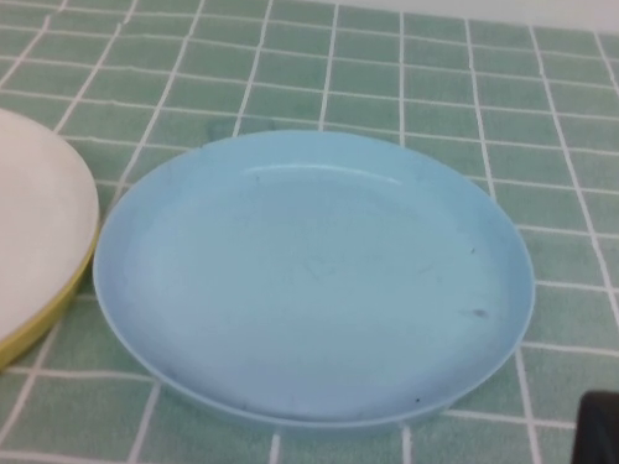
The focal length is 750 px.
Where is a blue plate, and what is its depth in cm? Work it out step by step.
Pixel: (313, 270)
Endpoints: (93, 280), (535, 280)
Size in the image = 535 - 93 = 442 px
True size ≈ 19.0 cm
Distance from the camera = focal length · true size / size in the image = 750 · 19.0 / 442 = 32.2 cm
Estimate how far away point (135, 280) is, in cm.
32.4
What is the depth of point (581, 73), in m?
0.531
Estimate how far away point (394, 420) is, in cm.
27.2
